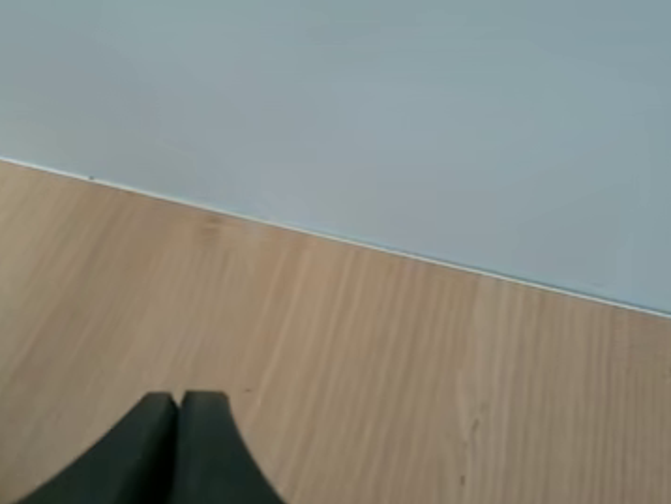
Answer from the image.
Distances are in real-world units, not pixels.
Compute the norm of the vector from pixel [238, 364] to pixel [379, 156]. A rough figure will do.
approximately 11 cm
Compute the norm of the vector from pixel [295, 205] to pixel [641, 250]. A rough figure will do.
approximately 15 cm
Compute the norm of the vector from pixel [272, 40] to pixel [662, 321]. A rough figure will do.
approximately 20 cm
Can you tell if pixel [295, 205] is closer to the camera than pixel [205, 40]? Reply YES or NO.
NO
Camera distance of pixel [662, 321]? A rough figure will do.
approximately 33 cm
Let me know the depth of pixel [238, 364]. A rough figure will do.
approximately 31 cm
